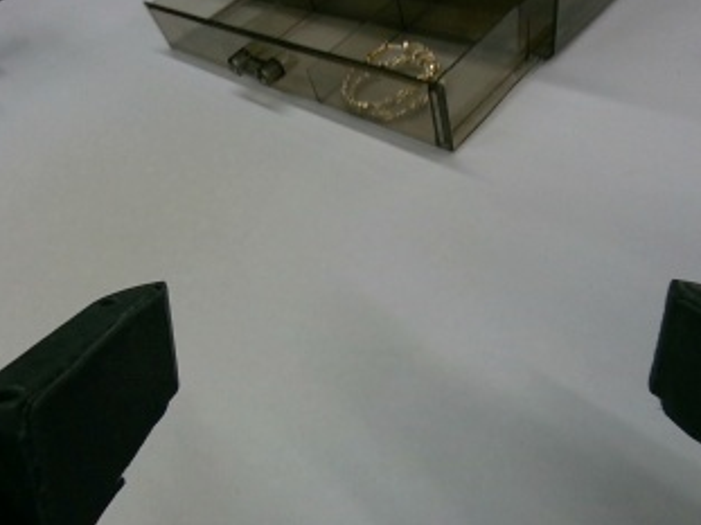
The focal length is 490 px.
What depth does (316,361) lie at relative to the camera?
149 mm

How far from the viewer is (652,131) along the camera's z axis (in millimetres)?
174

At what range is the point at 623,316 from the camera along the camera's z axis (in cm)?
13.4

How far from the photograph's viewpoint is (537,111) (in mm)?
196

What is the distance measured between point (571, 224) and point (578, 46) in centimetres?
10.8

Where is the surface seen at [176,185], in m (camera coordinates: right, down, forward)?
(-0.079, -0.035, 0.225)

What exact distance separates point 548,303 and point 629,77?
0.382ft

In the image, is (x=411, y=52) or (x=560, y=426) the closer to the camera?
(x=560, y=426)

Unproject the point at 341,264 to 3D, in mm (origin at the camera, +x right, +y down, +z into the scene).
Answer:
(-3, 1, 171)

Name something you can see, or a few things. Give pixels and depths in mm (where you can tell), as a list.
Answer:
- gold bracelet (386,89)
- small handle (258,66): 240 mm

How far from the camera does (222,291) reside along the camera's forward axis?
0.18 m

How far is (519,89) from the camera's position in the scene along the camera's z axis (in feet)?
0.68

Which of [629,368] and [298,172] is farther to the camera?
[298,172]

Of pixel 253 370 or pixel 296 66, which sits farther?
pixel 296 66

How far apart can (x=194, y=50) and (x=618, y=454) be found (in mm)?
296

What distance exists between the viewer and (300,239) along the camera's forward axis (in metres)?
0.18

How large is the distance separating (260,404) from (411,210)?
0.09 metres

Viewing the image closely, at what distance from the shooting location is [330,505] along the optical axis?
0.402ft
